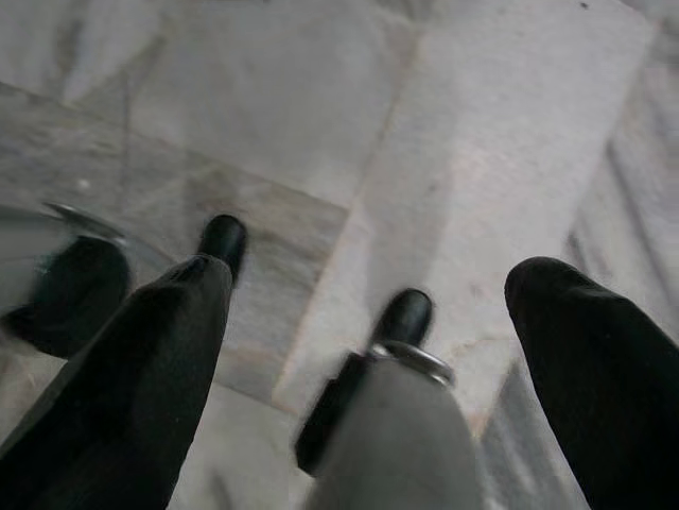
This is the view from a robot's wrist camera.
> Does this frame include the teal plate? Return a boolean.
false
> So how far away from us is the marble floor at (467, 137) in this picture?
around 60.0 cm
